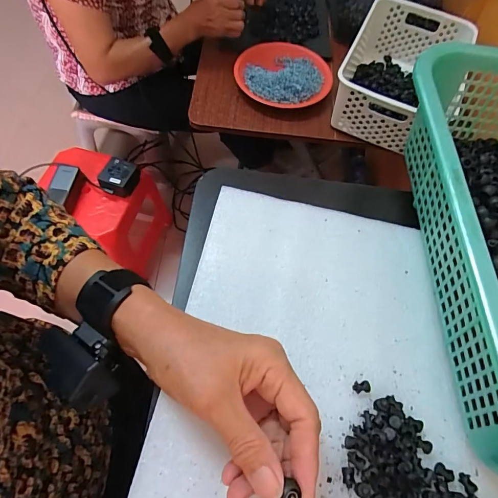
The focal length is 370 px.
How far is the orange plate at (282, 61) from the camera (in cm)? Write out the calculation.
Edges: (234, 66), (332, 85)
Actual size ≈ 20.3 cm
Apparent size = √((332 - 234)² + (85 - 66)²) = 100 px
Distance from the camera = focal length · actual size / apparent size = 370 · 20.3 / 100 = 75.1 cm
